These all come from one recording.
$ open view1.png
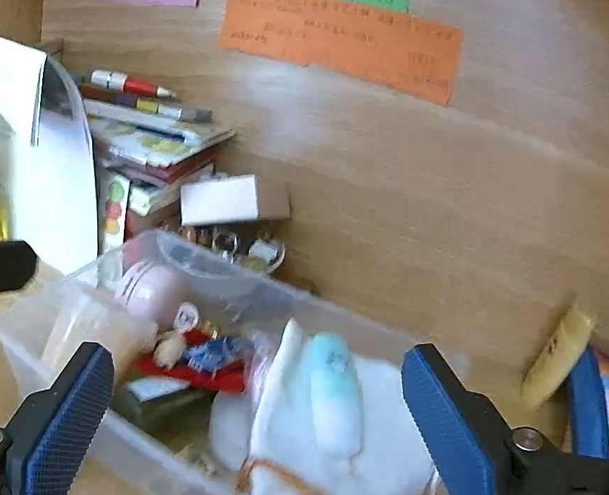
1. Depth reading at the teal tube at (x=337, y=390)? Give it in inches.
8.1 inches.
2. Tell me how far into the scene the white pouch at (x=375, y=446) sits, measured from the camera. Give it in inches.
7.2 inches.
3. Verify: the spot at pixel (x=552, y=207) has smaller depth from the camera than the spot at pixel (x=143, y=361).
No.
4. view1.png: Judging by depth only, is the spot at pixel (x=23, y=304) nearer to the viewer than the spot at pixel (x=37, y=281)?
Yes.
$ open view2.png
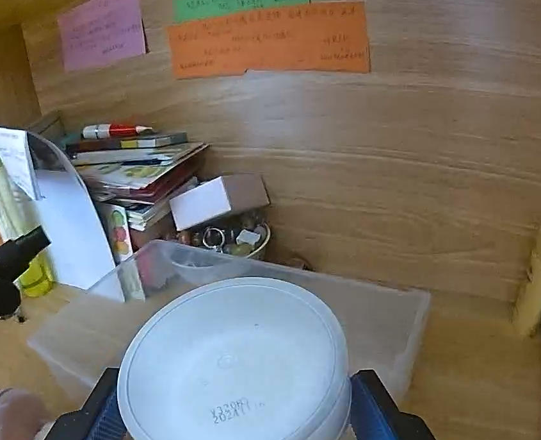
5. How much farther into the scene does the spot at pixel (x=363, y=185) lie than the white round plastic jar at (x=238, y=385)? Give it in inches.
11.1 inches.
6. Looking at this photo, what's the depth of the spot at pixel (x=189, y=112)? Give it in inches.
16.6 inches.
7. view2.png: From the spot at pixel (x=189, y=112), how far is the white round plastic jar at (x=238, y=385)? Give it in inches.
14.7 inches.
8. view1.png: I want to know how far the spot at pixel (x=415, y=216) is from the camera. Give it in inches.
14.6 inches.
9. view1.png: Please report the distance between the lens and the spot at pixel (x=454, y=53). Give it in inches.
12.0 inches.
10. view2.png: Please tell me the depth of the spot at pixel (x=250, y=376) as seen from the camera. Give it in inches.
3.7 inches.
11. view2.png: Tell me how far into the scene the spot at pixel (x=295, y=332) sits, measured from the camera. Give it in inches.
4.0 inches.
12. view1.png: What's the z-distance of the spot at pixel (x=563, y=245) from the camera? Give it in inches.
13.0 inches.
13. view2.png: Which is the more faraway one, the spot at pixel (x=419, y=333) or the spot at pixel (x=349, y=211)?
The spot at pixel (x=349, y=211).
